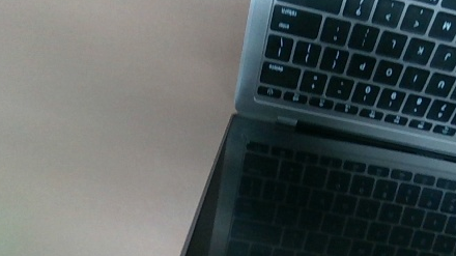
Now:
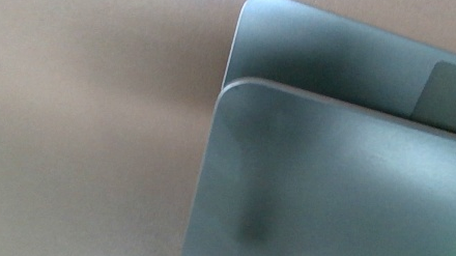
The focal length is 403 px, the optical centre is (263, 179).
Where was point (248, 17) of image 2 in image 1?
out of view
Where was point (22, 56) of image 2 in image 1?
out of view
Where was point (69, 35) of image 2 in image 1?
out of view
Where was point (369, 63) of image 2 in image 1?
out of view
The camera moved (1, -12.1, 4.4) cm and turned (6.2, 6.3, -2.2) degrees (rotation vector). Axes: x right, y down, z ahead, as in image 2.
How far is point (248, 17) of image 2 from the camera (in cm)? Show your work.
Same point in image 1: out of view, so can't triangulate
Depth ~ 16.0 cm
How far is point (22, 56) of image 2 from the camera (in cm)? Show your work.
Same point in image 1: out of view, so can't triangulate
Depth ~ 17.0 cm
